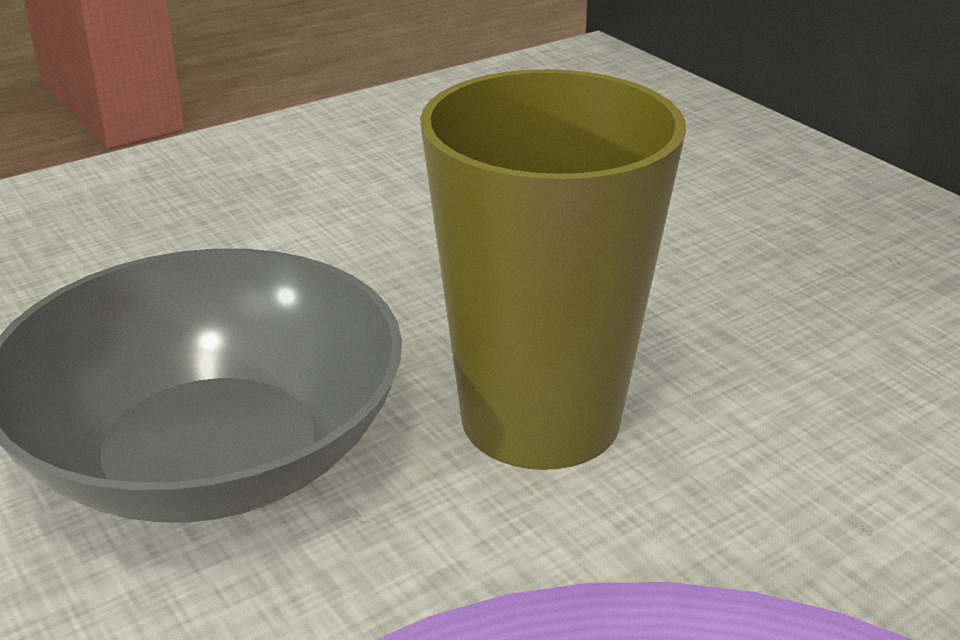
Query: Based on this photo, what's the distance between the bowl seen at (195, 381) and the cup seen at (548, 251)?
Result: 14.9 cm
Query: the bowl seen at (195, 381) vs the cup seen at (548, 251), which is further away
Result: the bowl
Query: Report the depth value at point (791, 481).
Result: 37.6 cm
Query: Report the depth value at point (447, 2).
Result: 260.5 cm
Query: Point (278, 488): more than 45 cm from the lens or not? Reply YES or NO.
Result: NO
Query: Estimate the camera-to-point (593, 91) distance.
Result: 37.1 cm
